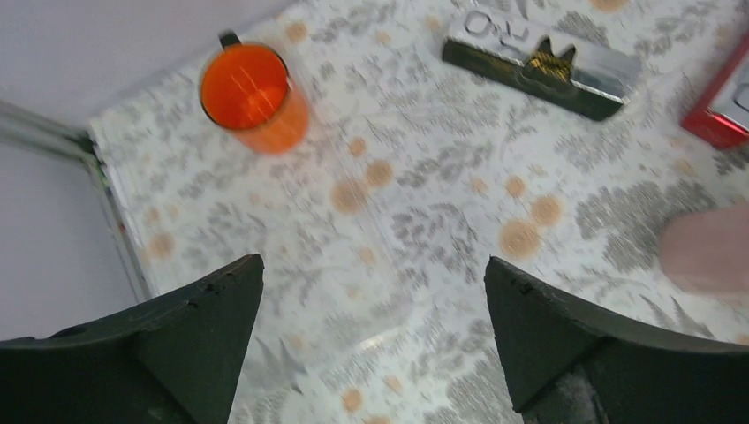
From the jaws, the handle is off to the left as seen in the photo.
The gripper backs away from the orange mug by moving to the right.
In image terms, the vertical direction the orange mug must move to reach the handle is up.
